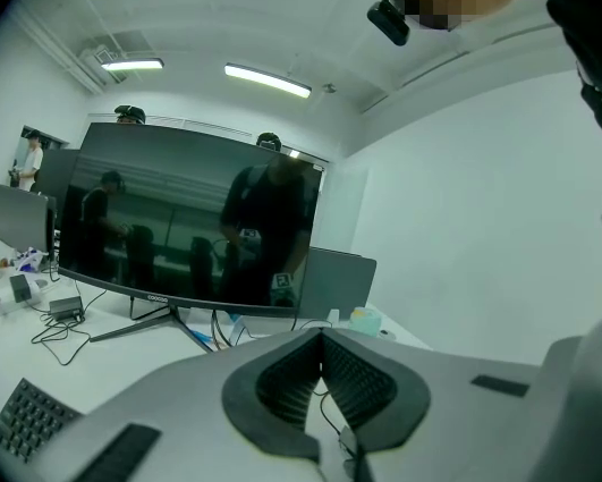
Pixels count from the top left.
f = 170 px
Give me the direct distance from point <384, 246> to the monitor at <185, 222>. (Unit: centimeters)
173.7 cm
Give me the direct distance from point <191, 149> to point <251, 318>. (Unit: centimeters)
46.8 cm
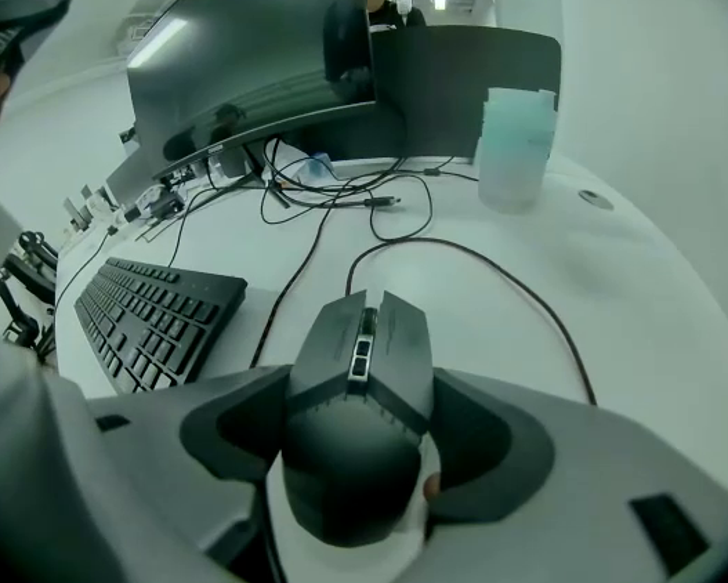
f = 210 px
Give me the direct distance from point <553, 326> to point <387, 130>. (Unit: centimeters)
40.3 cm
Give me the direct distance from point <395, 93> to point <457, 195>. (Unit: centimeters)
22.8 cm
